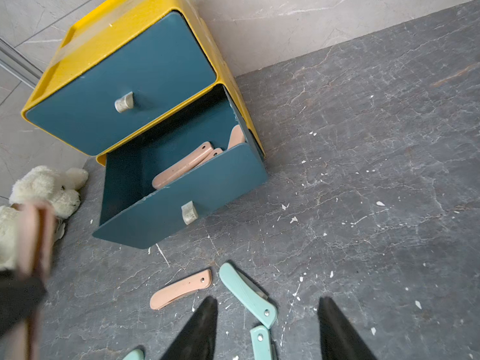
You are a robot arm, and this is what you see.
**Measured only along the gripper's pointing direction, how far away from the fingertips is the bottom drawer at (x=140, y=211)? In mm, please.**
124

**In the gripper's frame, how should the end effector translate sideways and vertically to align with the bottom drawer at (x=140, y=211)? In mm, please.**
134 to the left; 37 down

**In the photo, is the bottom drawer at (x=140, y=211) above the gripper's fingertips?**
yes

